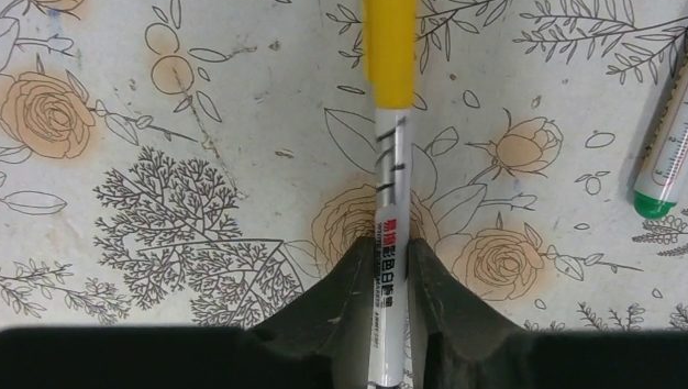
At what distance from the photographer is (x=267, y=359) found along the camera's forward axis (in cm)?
4.4

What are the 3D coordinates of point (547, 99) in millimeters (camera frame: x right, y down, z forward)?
(58, -27, 129)

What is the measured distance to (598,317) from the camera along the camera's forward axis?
0.491 ft

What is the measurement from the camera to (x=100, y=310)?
17.6 centimetres

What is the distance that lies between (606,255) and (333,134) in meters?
0.09

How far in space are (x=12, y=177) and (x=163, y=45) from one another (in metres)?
0.07

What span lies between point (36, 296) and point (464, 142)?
0.515 ft

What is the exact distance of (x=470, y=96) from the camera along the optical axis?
13.2 cm

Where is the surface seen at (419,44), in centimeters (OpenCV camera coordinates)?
(2.1, -4.1, 13.0)

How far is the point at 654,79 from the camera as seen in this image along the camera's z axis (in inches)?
4.83

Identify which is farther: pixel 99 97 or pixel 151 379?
pixel 99 97

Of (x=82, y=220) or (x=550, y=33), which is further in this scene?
(x=82, y=220)

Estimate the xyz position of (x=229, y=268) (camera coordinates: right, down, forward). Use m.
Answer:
(-0.038, 0.025, 0.163)

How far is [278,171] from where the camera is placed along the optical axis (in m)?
0.15

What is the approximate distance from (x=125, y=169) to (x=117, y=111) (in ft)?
0.06

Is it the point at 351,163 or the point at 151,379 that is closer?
the point at 151,379

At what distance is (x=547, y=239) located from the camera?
0.14m

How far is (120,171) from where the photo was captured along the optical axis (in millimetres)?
156

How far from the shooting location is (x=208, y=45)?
138 mm

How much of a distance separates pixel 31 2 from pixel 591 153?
16.6 centimetres

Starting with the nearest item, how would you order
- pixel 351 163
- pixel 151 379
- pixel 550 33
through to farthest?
1. pixel 151 379
2. pixel 550 33
3. pixel 351 163

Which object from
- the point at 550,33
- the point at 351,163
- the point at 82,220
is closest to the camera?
the point at 550,33

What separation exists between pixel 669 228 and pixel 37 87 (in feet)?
0.64
